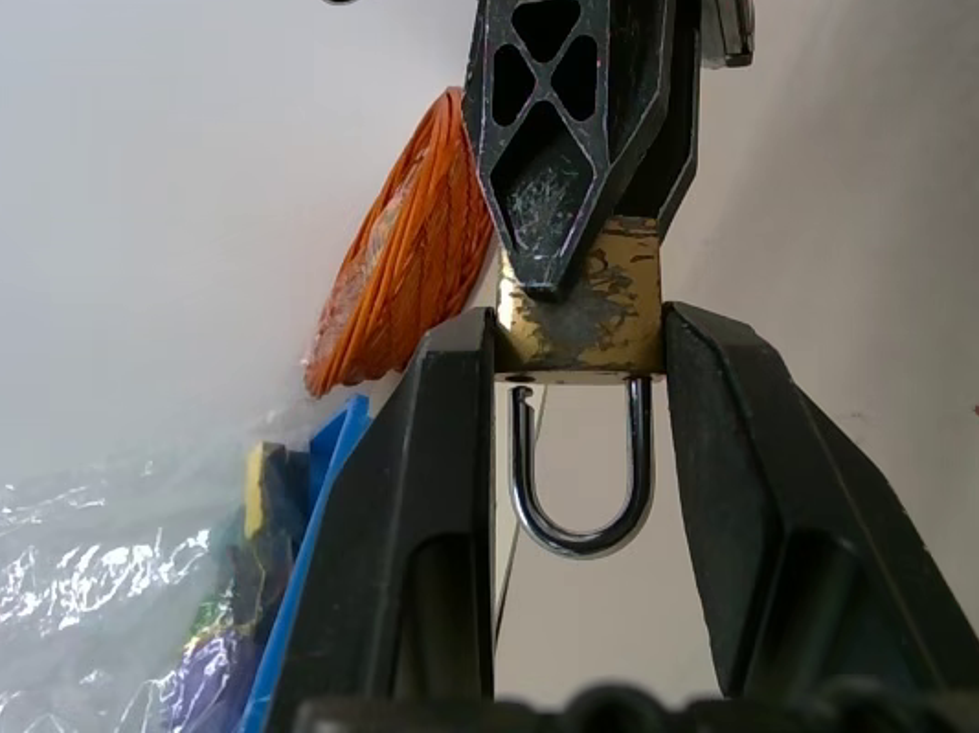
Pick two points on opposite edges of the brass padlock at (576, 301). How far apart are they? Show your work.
Physical size ~ 2.1 cm
Endpoints: (500, 303), (660, 299)
Size in pixels = sqrt((660 - 500)**2 + (303 - 299)**2) = 160 px
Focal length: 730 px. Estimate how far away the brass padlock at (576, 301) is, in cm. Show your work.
Distance from the camera = focal length * physical size / size in pixels = 730 * 2.1 / 160 = 9.6 cm
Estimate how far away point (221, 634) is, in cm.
44.1
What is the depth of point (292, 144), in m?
0.767
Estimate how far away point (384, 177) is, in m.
0.802
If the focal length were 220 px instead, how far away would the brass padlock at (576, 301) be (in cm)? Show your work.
Distance from the camera = focal length * physical size / size in pixels = 220 * 2.1 / 160 = 2.9 cm
